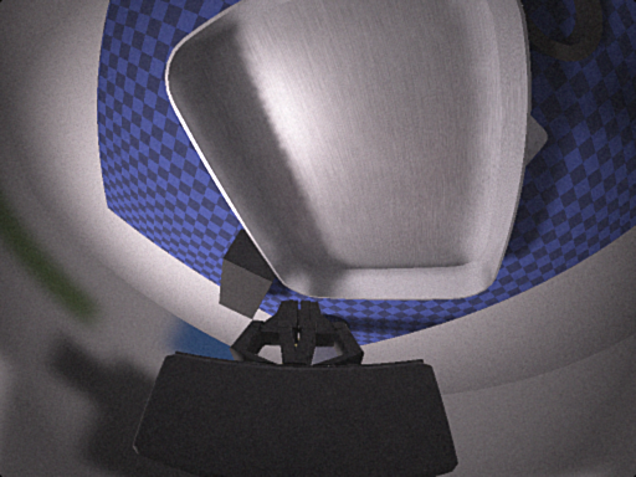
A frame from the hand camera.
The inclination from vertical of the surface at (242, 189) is 0°.
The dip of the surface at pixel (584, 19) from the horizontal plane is 90°.
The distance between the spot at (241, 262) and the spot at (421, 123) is 28 cm.
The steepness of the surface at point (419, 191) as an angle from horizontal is 0°.
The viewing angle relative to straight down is 49°.
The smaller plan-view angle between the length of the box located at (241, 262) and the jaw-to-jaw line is 68°.
